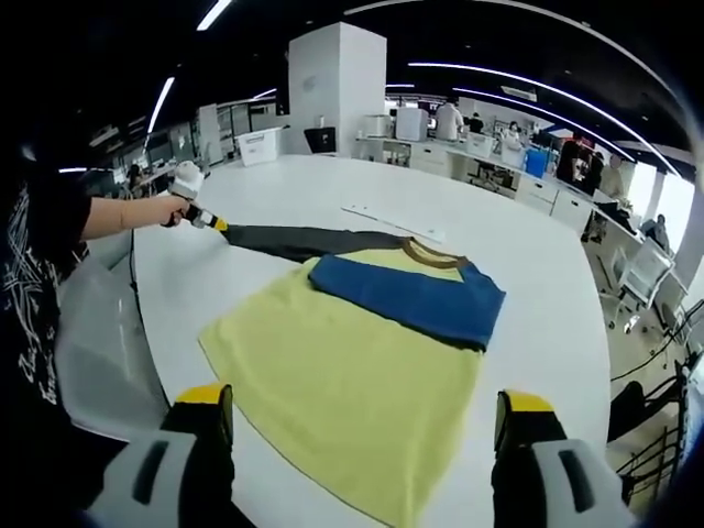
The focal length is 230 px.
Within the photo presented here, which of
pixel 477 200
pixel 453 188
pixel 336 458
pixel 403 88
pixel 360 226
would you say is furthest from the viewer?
pixel 403 88

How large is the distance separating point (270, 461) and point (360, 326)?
0.208m

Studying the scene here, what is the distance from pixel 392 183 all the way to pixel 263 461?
89.0 cm

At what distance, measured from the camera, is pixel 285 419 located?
20.9cm

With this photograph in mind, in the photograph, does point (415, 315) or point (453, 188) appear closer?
point (415, 315)

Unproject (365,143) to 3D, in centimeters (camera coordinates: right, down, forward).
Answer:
(5.3, -187.6, 272.1)

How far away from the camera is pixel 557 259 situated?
1.528 ft

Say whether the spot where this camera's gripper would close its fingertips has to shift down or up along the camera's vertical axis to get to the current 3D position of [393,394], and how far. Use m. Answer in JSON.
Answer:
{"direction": "down", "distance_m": 0.069}

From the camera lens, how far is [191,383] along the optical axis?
0.225 meters

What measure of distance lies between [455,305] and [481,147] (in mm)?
2165

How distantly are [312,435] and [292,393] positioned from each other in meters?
0.056

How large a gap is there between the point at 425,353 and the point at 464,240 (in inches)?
13.24

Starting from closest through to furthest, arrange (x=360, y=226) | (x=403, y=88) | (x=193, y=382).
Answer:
(x=193, y=382), (x=360, y=226), (x=403, y=88)

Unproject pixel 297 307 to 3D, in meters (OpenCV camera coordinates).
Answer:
(-0.096, 0.037, 0.334)

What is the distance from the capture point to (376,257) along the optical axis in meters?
0.435

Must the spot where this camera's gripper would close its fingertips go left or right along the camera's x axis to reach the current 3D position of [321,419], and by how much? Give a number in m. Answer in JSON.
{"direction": "left", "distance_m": 0.054}

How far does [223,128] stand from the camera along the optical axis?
4518 millimetres

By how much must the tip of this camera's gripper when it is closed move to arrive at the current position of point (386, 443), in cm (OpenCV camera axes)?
(1.4, 10.7, 6.5)

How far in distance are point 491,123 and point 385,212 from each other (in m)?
7.128

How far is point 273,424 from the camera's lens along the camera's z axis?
203mm

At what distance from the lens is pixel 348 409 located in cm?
22.2

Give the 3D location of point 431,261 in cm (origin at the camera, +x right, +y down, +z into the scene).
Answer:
(13.3, -4.1, 42.6)

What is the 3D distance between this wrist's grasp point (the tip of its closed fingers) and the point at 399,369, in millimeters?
145

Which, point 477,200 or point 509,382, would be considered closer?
point 509,382

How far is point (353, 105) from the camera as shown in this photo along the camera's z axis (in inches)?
89.36

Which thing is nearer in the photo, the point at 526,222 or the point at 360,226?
the point at 360,226

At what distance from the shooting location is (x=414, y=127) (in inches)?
77.74
